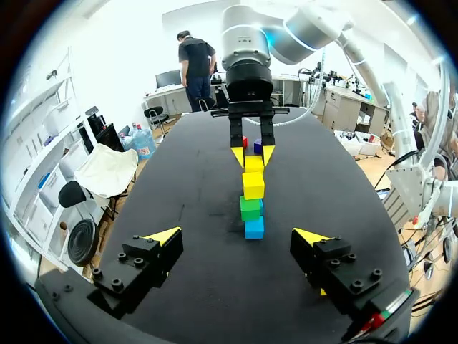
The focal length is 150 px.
Nearer to camera: the green cube at (250, 207), or the purple cube at (256, 146)?
=> The green cube is closest.
What width must the gripper clear to close on the green cube at (250, 207)? No need to be exact.
=> I'd put it at 3 cm.
Would the yellow cube at (253, 180) go between two walls 5 cm apart?
=> Yes.
what depth is the yellow cube at (253, 180) at
No need to be exact.
=> Maybe 23 cm.
I want to know how far the bright blue cube at (253, 227) is from the camera. No need to be exact.
=> The bright blue cube at (253, 227) sits about 23 cm away.
